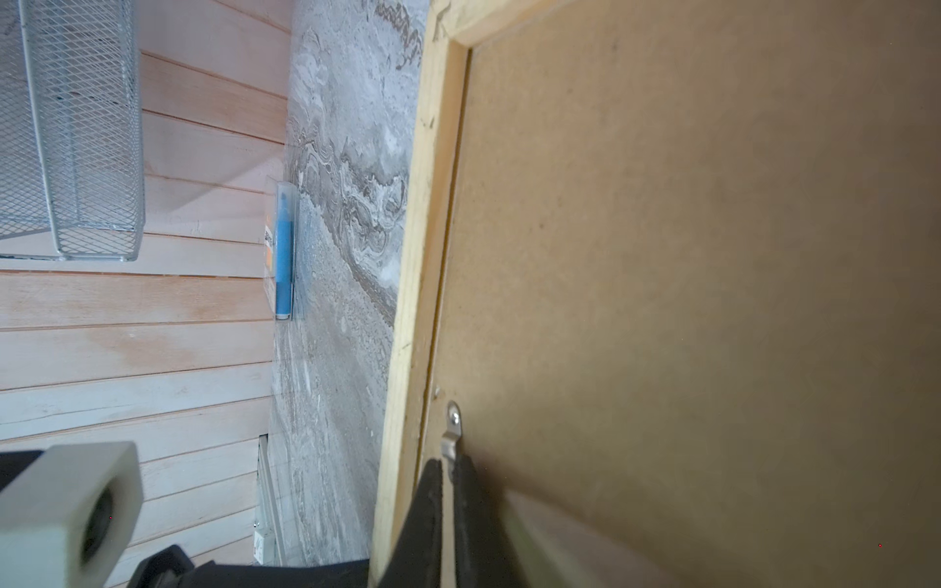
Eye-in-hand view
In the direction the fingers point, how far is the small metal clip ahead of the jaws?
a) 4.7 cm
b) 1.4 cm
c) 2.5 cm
b
